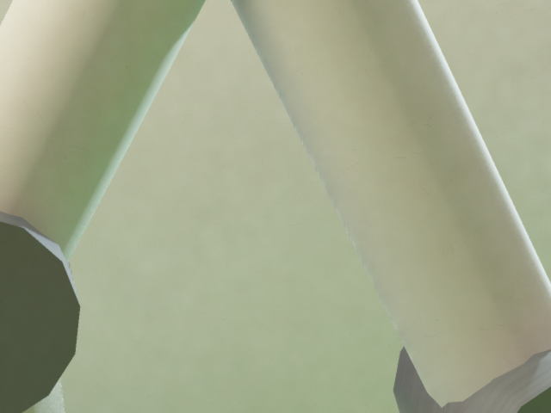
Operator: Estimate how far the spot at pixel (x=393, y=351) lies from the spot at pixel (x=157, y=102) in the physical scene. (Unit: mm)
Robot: Somewhere around 242mm.
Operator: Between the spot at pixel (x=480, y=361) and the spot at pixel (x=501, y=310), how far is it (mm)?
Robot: Roughly 19mm.
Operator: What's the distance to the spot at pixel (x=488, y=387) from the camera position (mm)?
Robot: Maybe 363mm.
